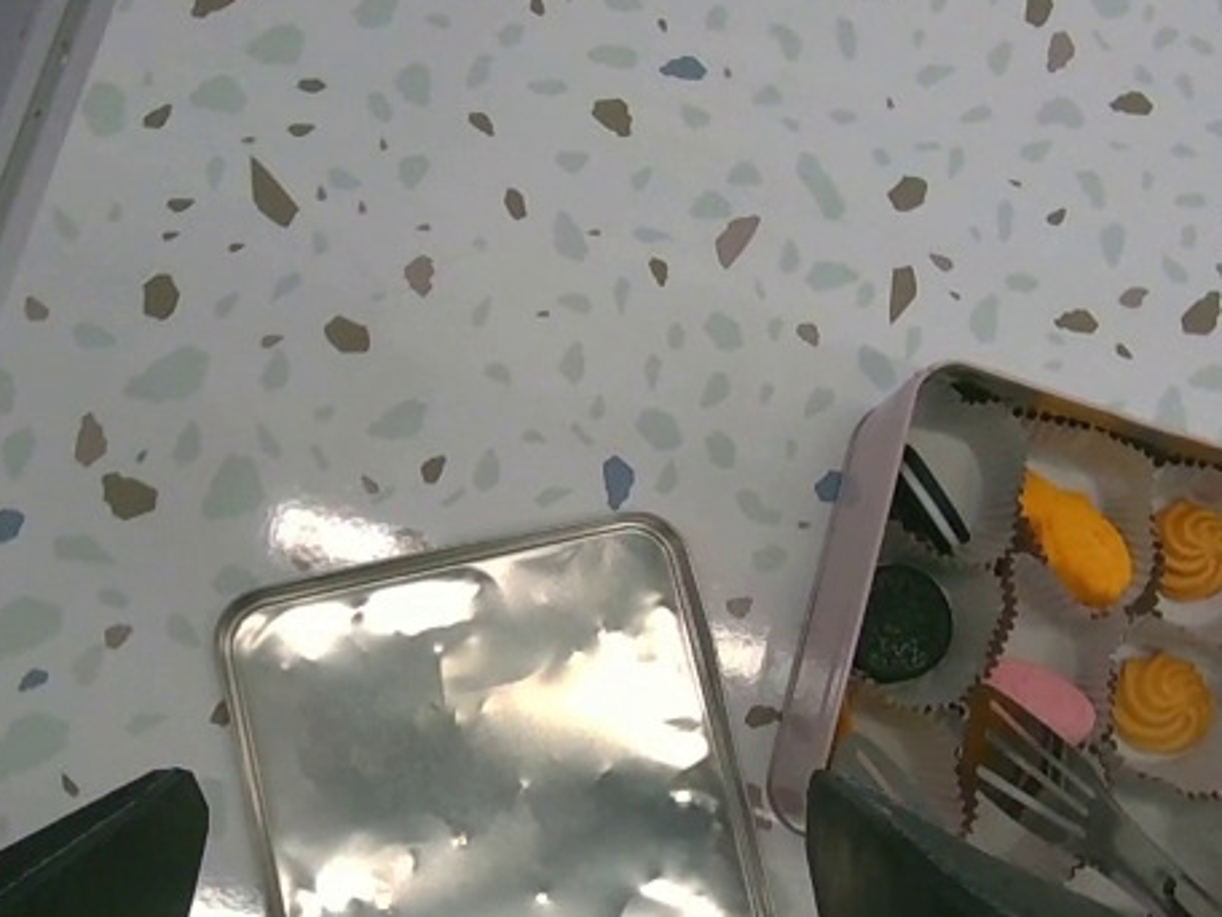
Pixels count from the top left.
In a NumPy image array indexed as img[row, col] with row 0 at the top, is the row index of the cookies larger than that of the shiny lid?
No

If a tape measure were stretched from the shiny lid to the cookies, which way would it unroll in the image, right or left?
Right

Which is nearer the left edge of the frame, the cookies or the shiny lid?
The shiny lid

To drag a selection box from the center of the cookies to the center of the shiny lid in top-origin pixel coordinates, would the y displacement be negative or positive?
Positive

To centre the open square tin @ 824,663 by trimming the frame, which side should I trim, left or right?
Left

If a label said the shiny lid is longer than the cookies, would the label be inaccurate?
No

